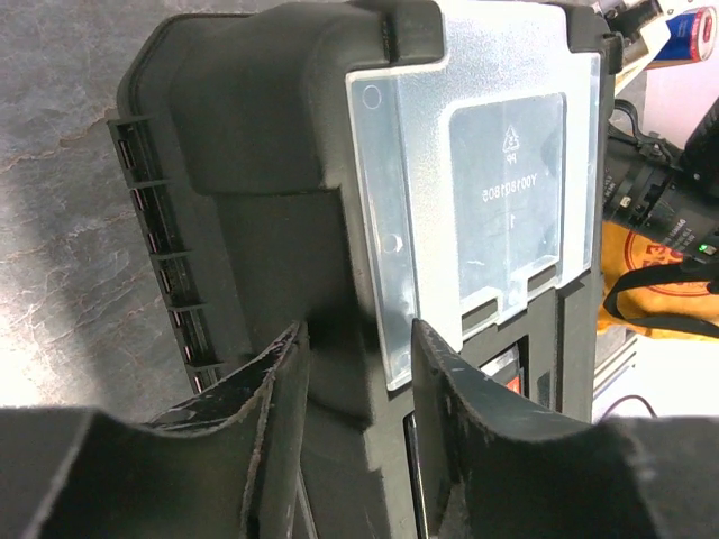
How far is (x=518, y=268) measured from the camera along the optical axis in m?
0.185

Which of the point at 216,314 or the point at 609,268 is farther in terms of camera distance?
the point at 609,268

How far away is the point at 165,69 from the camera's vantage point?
0.161 m

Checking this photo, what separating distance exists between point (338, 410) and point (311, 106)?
0.104 m

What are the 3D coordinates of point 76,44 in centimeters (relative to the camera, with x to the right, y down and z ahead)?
(-16.1, -12.6, 24.1)

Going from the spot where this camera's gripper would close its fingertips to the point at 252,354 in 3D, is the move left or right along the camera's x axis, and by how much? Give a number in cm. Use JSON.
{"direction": "left", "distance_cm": 4.8}

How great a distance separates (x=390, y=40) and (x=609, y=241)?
60.4 centimetres

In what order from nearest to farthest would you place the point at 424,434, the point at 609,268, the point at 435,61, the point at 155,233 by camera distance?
the point at 424,434 < the point at 435,61 < the point at 155,233 < the point at 609,268

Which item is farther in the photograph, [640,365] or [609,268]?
[640,365]

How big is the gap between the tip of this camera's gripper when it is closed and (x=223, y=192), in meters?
0.070

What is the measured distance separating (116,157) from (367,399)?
0.220 meters

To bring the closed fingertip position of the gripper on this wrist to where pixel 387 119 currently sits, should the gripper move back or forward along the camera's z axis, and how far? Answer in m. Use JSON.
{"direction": "back", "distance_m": 0.021}

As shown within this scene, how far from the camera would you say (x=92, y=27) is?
244 millimetres

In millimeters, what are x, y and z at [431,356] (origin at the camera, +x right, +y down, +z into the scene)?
(16, 21, 108)

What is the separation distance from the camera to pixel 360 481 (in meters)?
0.166

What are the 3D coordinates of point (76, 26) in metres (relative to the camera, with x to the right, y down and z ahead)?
(-0.159, -0.135, 0.240)

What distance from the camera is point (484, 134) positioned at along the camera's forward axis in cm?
15.4

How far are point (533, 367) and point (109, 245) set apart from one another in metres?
0.254

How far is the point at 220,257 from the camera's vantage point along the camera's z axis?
18.1 cm

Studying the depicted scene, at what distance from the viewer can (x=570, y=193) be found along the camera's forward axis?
0.198 meters

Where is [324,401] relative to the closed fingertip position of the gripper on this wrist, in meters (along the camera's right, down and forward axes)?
(-0.014, 0.029, 0.015)

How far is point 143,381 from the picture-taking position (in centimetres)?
30.0

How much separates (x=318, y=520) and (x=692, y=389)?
0.905 meters

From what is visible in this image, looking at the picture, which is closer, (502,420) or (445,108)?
(502,420)

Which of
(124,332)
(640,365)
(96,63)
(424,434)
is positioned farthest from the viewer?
(640,365)

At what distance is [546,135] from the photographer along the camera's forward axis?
178 mm

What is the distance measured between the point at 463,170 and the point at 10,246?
0.248m
